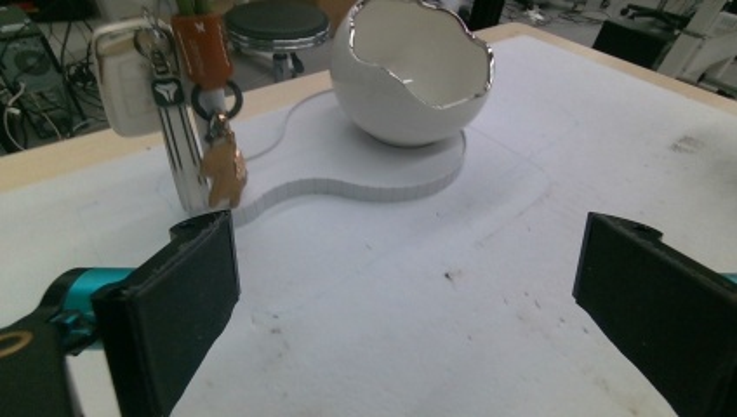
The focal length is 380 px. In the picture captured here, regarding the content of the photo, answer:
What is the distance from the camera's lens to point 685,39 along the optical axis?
161.5cm

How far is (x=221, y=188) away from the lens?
23.6 centimetres

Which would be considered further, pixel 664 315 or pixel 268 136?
pixel 268 136

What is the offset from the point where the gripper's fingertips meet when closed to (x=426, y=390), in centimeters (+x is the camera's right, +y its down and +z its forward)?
(2.1, 8.8, 8.4)

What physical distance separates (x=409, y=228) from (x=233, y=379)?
0.152 meters

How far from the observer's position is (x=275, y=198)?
0.283 m

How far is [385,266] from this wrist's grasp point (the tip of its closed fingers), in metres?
0.144

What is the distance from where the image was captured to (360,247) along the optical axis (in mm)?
264

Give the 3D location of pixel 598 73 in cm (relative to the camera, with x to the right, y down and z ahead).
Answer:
(32.8, -19.3, 53.5)

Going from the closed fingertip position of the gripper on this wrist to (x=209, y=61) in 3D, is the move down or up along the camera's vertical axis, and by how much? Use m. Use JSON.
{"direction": "up", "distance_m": 0.082}

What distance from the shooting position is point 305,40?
3.533 feet

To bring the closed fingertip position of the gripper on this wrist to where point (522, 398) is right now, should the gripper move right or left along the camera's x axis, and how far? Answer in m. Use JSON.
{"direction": "right", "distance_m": 0.072}

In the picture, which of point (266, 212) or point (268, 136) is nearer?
point (266, 212)

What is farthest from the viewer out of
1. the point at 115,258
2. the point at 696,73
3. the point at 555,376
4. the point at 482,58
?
the point at 696,73

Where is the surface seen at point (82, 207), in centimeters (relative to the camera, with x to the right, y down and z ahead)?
(-20.5, -0.1, 26.8)

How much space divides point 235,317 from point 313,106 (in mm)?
227

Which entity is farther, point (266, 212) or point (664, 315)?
point (266, 212)

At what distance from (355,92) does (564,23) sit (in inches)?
130.65

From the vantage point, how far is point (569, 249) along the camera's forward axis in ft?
0.919

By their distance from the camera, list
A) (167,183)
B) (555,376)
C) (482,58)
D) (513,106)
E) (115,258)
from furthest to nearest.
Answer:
(513,106) > (482,58) > (167,183) > (115,258) > (555,376)

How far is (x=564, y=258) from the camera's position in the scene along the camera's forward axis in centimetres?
27.3

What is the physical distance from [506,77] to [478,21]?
1035mm

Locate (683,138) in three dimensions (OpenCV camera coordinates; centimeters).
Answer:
(35.3, -7.9, 41.9)

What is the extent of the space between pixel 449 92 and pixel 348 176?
13.4cm

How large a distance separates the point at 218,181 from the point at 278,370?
117 mm

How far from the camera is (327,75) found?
0.493 meters

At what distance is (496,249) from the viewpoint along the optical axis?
10.77 inches
